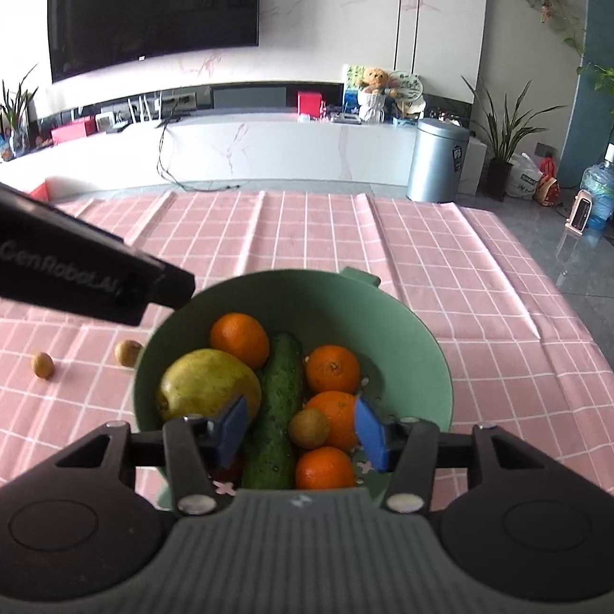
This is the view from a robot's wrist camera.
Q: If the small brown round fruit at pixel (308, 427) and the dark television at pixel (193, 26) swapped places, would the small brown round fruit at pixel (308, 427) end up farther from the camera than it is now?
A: yes
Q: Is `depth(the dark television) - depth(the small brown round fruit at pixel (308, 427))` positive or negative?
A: positive
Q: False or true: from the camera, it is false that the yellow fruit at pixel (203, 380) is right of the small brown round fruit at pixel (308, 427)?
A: true
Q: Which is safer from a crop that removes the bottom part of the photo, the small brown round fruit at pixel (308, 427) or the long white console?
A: the long white console
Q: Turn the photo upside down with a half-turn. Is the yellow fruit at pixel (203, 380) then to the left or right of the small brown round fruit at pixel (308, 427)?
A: right
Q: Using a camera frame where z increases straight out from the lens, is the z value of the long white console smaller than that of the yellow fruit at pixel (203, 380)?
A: no
